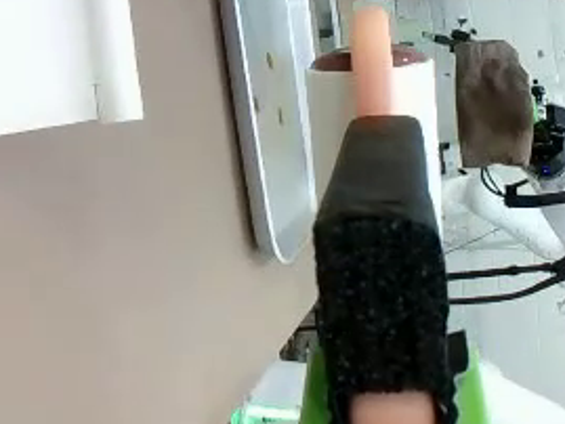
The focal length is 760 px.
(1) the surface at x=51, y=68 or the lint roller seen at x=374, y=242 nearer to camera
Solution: the lint roller seen at x=374, y=242
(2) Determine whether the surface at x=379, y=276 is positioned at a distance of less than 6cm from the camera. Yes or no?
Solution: no
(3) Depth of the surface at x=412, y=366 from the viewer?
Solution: approximately 10.3cm
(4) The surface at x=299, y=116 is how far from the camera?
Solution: approximately 107.2cm
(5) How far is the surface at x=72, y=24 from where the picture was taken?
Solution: approximately 43.3cm
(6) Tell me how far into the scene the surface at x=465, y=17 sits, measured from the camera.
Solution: approximately 348.0cm
